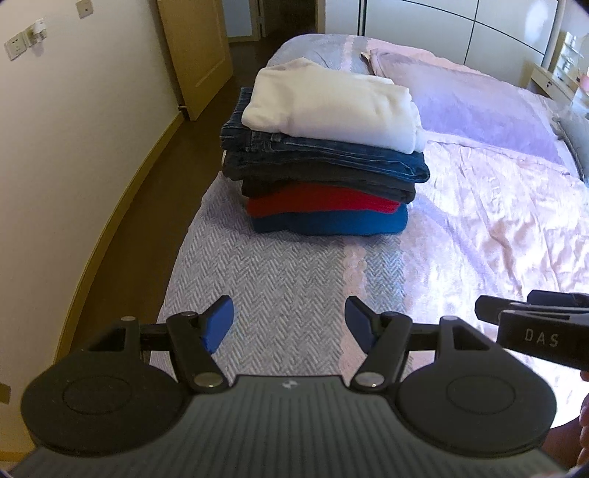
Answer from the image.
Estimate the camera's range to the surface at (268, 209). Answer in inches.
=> 17.6
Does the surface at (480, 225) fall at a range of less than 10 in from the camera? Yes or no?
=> no
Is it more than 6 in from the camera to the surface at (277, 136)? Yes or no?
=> yes
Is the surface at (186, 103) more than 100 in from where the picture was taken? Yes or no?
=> no
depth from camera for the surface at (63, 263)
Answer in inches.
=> 34.8
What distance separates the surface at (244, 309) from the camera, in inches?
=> 15.7
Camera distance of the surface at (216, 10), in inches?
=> 49.4
